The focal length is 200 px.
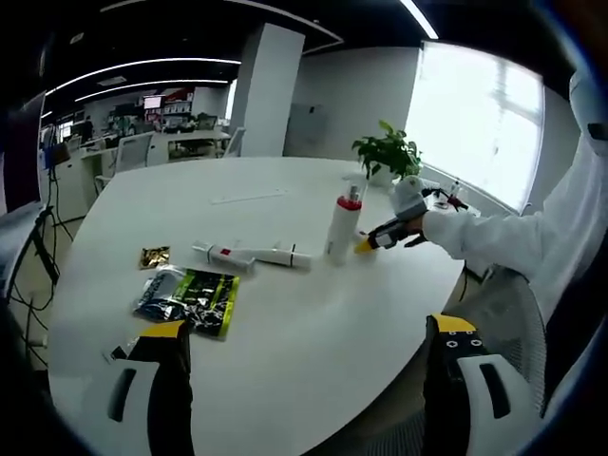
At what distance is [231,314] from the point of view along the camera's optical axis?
0.252 meters

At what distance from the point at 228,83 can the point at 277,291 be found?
6.367 meters

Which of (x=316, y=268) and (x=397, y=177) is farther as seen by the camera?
(x=397, y=177)

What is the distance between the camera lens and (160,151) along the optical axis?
5.386 feet

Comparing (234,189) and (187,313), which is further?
(234,189)

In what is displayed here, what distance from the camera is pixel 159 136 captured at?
6.418 feet

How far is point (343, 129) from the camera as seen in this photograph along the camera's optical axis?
111.78 inches

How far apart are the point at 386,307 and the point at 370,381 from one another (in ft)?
0.472

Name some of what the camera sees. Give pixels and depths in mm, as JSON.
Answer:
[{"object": "green packet", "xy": [190, 300], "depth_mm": 246}, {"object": "tabletop", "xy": [313, 332], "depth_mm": 253}]

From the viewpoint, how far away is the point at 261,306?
27.8cm

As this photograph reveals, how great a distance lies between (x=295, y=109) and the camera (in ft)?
11.333

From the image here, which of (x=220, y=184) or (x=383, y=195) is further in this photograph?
(x=383, y=195)

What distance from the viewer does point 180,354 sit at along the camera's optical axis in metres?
0.066

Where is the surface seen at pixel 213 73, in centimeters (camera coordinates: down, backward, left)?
(-441.1, -399.4, 269.6)

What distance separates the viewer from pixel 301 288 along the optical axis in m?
0.325

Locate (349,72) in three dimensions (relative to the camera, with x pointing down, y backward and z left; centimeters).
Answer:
(-250.2, -247.7, -66.5)

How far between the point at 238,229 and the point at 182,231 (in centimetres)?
13.4

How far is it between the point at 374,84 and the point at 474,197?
6.689 feet
